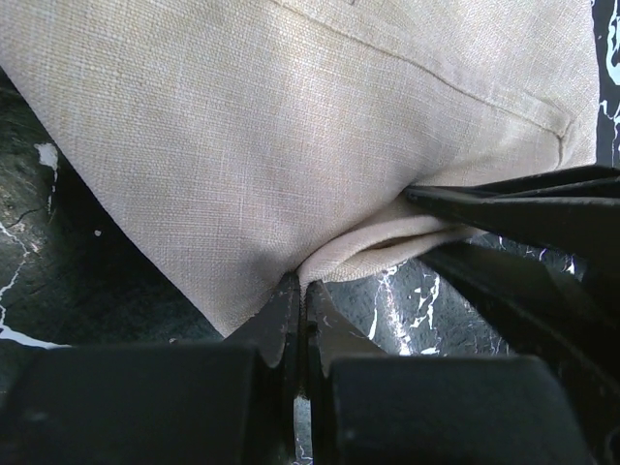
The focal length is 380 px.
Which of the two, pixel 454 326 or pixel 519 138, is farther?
pixel 454 326

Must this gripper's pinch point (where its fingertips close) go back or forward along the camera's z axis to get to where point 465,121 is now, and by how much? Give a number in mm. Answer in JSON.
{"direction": "forward", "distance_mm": 18}

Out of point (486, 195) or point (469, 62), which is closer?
point (486, 195)

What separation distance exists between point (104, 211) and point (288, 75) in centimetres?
7.5

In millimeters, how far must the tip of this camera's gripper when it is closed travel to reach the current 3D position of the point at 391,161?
61

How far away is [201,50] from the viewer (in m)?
0.11

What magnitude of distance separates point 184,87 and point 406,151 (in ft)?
0.29

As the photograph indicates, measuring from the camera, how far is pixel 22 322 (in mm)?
115

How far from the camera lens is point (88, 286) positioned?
0.12m

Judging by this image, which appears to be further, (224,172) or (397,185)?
(397,185)

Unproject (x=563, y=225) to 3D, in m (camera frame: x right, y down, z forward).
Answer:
(0.070, -0.003, 0.104)

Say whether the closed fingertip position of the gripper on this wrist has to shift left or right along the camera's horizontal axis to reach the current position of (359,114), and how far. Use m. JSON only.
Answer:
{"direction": "right", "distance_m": 0.021}

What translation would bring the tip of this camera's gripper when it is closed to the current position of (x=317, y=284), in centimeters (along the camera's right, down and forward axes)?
(0.4, -0.2, -1.4)

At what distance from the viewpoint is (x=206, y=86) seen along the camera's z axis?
117 millimetres

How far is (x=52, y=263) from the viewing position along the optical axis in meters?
0.11

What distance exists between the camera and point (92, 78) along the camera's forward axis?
0.337 feet

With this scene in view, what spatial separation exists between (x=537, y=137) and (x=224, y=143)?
0.540 ft

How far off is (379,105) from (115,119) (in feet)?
0.31

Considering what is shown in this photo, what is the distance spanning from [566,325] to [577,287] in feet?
0.11

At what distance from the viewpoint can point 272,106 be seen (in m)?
0.13

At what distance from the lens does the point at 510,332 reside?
0.12m

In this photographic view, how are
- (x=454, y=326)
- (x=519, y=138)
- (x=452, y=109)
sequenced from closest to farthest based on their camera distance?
1. (x=452, y=109)
2. (x=519, y=138)
3. (x=454, y=326)

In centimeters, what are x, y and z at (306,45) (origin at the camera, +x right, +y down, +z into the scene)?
(-0.2, -6.5, 12.8)

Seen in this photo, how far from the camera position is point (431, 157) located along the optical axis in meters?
0.16

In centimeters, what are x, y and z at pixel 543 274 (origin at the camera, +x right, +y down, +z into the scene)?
(8.4, 1.4, 13.5)

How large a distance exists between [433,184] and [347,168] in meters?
0.05

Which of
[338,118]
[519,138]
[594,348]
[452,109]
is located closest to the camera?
[594,348]
